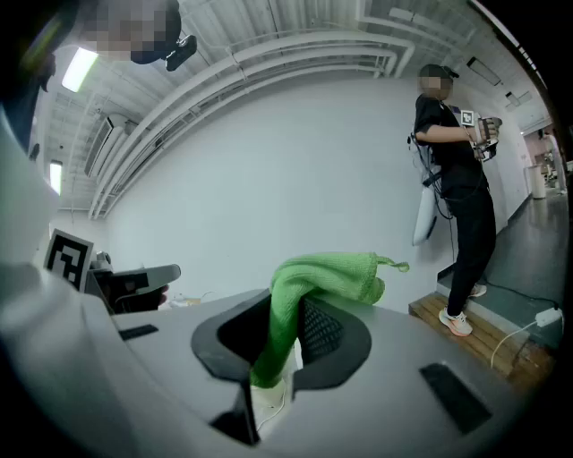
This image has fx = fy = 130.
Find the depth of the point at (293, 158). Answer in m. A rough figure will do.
1.05

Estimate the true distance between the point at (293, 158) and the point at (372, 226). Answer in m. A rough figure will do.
0.83

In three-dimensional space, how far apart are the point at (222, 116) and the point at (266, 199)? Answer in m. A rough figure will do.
1.16

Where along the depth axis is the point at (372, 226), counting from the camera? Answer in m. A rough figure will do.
0.93

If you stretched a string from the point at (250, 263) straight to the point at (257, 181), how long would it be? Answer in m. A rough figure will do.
0.71

